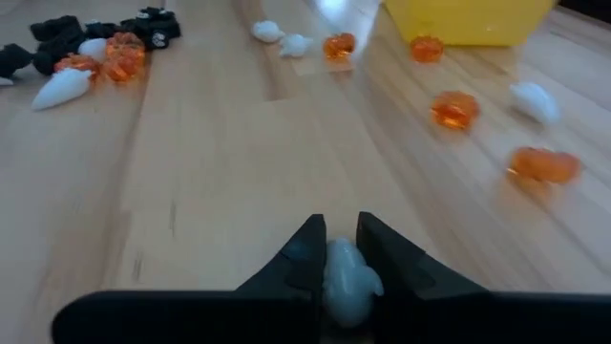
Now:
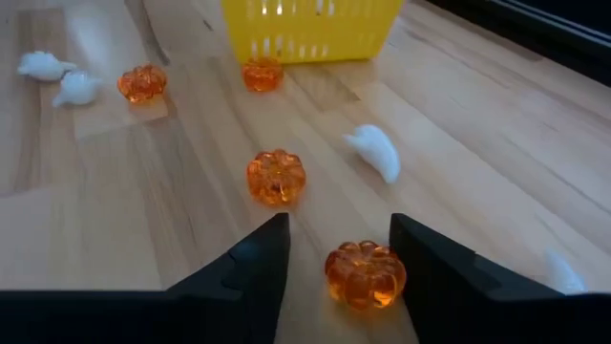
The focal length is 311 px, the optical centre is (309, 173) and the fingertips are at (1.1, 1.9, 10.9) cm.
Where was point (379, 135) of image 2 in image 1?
[537, 88]
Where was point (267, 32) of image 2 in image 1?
[436, 18]
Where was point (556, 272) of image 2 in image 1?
out of view
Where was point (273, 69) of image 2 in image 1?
[437, 45]
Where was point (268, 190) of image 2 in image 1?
[449, 118]
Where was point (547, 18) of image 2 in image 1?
out of view
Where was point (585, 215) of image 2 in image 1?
out of view
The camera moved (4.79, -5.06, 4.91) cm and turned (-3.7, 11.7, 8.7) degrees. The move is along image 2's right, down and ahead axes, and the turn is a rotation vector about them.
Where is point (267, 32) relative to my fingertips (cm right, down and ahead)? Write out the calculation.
Match in image 1: (436, 18)
Lens distortion: small
Without the rotation = (436, 18) rotated by (3.7, -11.7, -8.7) degrees = (345, -12)
Parallax in x = 345 − 267 = 78 px
Pixels from centre = 345 − 309 = 36 px
Depth = (focal length × move right − pixels from centre × move ahead) / parallax = (311 × 4.79 − 36 × 4.91) / 78 = (1489.69 − 176.76) / 78 = 1312.93 / 78 = 16.8 cm
Right of the camera = (x − centre x) × depth / focal length = (267 − 309) × 16.8 / 311 = -2.3 cm
Down from the camera = (y − centre y) × depth / focal length = (32 − 173) × 16.8 / 311 = -7.6 cm
Offset = (right, down, depth) − fingertips = (-2.3, -7.6, 16.8) − (1.1, 1.9, 10.9) = (-3.4, -9.5, 5.9) cm
Between the fingers? no
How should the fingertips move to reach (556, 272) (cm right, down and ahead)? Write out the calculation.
Match in image 1: out of view, so can't triangulate
Estimated depth ≈ 9.6 cm
Right of the camera = (x − centre x) × depth / focal length = (556 − 309) × 9.6 / 311 = 7.6 cm
Down from the camera = (y − centre y) × depth / focal length = (272 − 173) × 9.6 / 311 = 3.1 cm
Offset = (right, down, depth) − fingertips = (7.6, 3.1, 9.6) − (1.1, 1.9, 10.9) = (6.5, 1.2, -1.3) cm
Between the fingers? no
